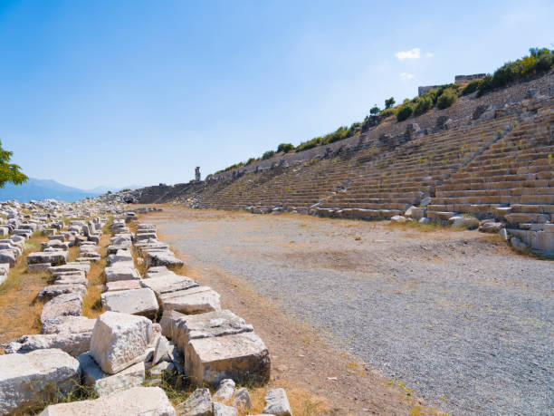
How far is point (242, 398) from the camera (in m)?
2.562
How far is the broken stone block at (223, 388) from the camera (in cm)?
265.8
